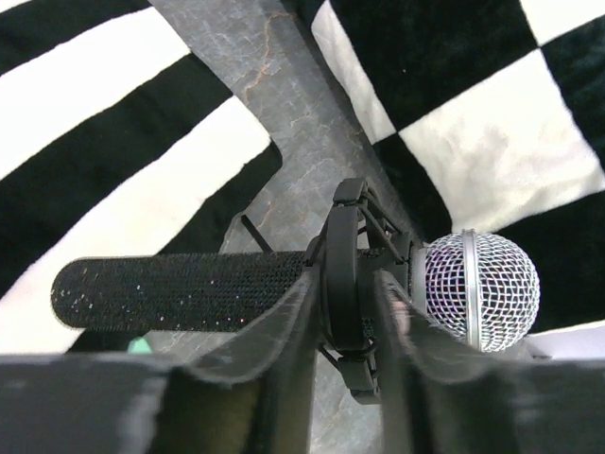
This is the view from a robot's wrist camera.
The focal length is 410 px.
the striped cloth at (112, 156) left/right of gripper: left
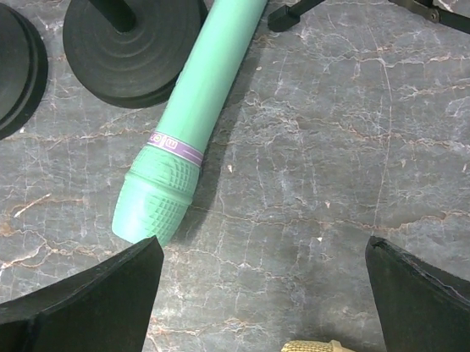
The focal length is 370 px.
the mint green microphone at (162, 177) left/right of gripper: left
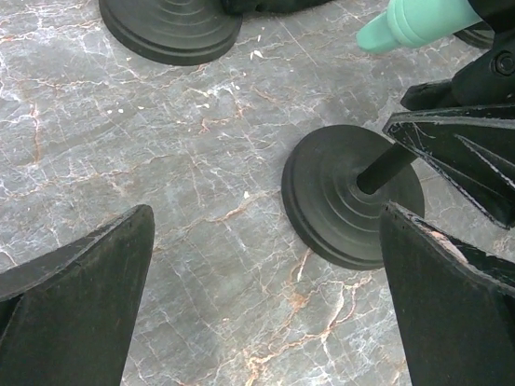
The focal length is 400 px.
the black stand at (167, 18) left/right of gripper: left
